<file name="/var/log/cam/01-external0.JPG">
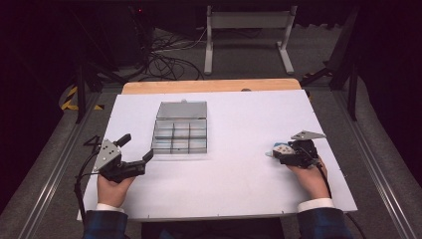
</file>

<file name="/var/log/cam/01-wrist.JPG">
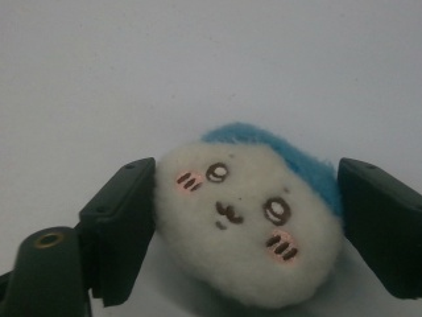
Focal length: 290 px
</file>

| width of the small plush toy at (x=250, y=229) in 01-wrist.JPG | 5.8 cm |
